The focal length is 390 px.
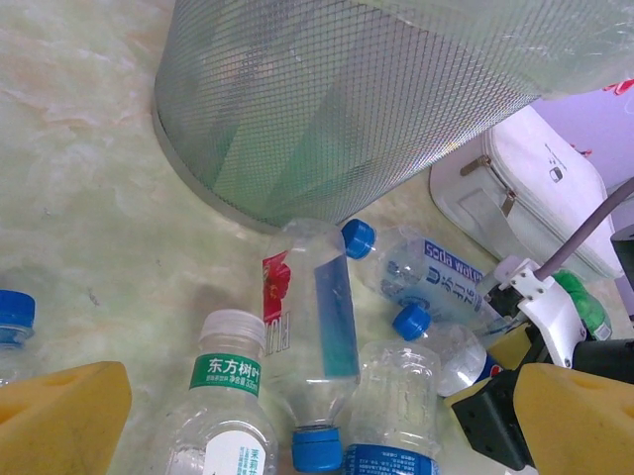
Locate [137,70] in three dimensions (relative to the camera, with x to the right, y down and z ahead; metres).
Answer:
(-0.150, -0.139, 0.322)

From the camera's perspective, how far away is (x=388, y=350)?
0.281 m

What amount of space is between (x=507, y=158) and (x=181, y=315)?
0.364 m

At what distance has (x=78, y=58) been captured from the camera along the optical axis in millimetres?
296

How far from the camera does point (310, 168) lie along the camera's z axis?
24.4cm

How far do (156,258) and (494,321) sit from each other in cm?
28.7

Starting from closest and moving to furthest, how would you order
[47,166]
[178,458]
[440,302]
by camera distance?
[178,458]
[47,166]
[440,302]

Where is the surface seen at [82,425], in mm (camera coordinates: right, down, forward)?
(-46, 37, 76)

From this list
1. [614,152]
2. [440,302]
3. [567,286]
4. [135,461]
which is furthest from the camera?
[614,152]

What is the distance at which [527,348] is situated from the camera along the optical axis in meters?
0.325

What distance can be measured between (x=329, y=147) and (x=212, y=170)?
3.72 inches

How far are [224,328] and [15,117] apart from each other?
0.196m

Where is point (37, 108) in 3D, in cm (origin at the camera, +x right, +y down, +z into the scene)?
(-19.1, -8.8, 26.3)

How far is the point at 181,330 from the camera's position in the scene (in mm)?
255

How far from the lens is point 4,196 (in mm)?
231

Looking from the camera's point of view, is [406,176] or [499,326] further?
[499,326]

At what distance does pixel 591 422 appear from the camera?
0.068 m

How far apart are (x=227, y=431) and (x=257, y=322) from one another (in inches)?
2.78

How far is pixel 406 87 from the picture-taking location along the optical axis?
0.184 m

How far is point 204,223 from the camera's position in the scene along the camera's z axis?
29.7 cm

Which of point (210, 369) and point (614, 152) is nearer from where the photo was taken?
point (210, 369)

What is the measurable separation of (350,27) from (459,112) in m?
0.075

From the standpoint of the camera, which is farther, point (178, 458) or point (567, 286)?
point (567, 286)
